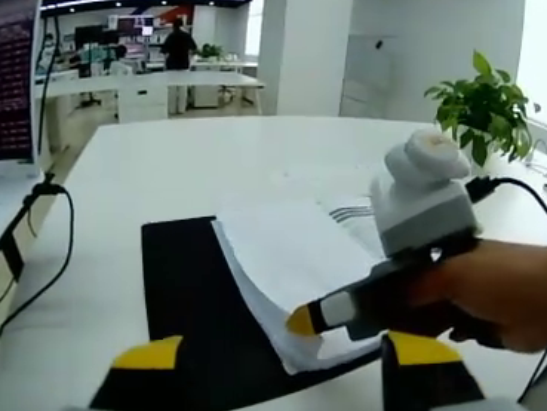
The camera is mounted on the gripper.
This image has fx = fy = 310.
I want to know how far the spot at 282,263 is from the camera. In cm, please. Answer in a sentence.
In camera coordinates, the spot at 282,263 has a depth of 40.2 cm.

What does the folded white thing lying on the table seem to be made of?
It seems to be made of soft cloth.

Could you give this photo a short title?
Folding at an office table

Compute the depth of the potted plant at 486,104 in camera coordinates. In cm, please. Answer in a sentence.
The distance from the camera to the potted plant at 486,104 is 78.3 cm.

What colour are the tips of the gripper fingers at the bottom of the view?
Yellow

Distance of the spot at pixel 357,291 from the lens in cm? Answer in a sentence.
From the lens, the spot at pixel 357,291 is about 19.7 cm away.

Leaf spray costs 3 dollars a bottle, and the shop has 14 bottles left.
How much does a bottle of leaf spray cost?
3 dollars

